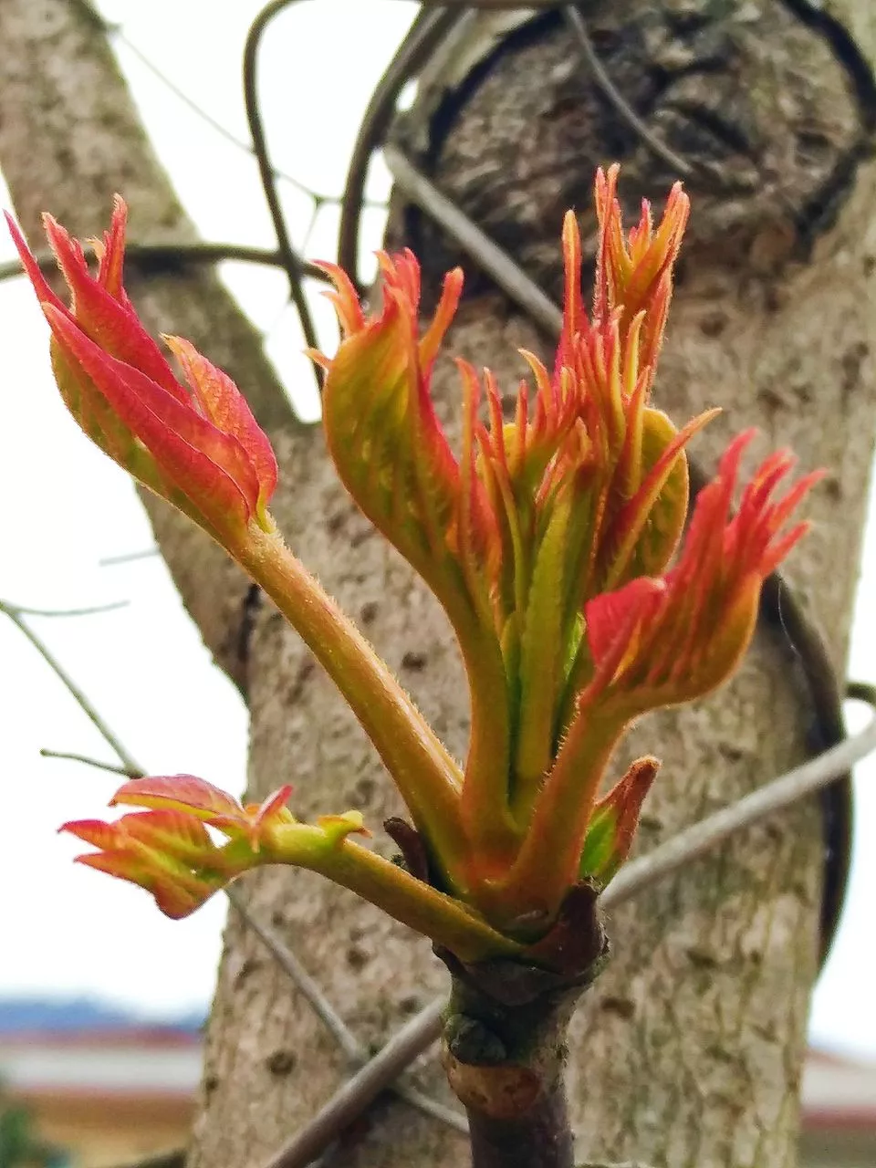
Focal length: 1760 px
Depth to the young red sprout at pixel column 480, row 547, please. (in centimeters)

Approximately 16 cm.

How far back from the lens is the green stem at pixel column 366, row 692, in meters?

Approximately 0.16 m.

